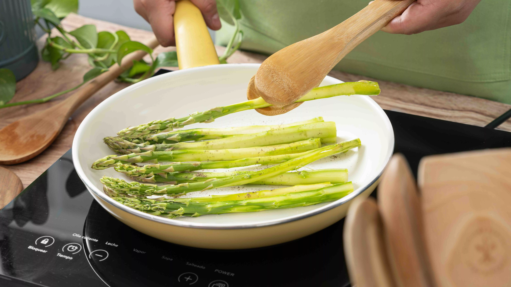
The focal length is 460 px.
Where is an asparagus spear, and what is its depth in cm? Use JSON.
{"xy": [246, 105], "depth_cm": 35.2}
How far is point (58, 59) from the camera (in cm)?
49.7
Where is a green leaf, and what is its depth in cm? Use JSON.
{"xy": [131, 49], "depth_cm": 44.7}
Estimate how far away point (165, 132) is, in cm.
37.7
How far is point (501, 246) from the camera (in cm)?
15.3
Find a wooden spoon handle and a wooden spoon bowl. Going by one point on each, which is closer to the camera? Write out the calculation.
Wooden spoon handle: pixel (103, 79), depth ~ 45.0 cm
Wooden spoon bowl: pixel (268, 109), depth ~ 34.9 cm
Depths: 34.9 < 45.0
Closer to the camera: wooden spoon bowl
